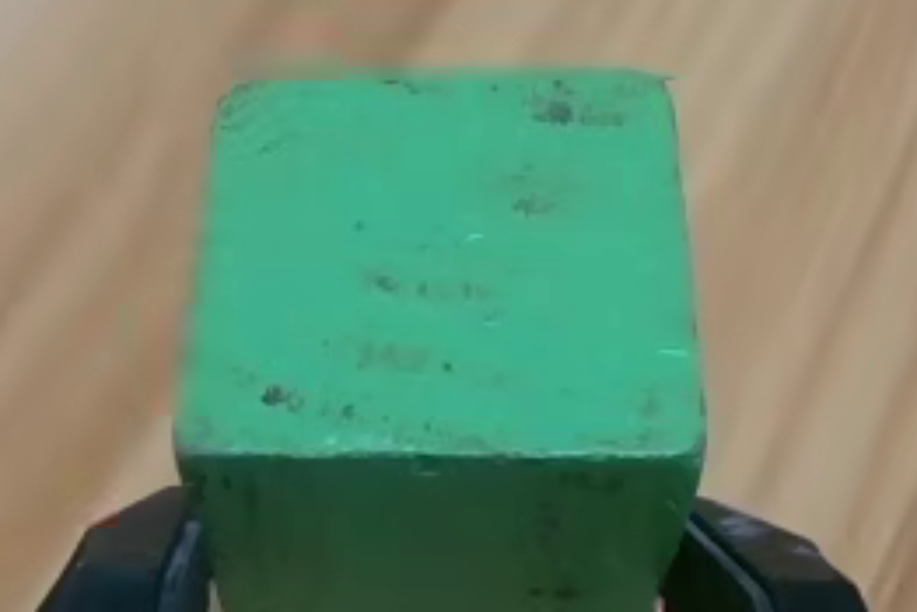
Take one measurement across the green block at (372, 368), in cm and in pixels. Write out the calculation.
Real size ≈ 3.9 cm
Opposite edges: (185, 374), (699, 360)
Apparent size = √((699 - 185)² + (374 - 360)²) = 514 px
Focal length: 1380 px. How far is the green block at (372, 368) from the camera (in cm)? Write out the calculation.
Depth = focal length · real size / apparent size = 1380 · 3.9 / 514 = 10.5 cm
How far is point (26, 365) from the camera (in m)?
0.209
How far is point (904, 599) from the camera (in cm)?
16.4
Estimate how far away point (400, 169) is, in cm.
11.3
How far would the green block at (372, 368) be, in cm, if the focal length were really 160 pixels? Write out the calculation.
Depth = focal length · real size / apparent size = 160 · 3.9 / 514 = 1.2 cm
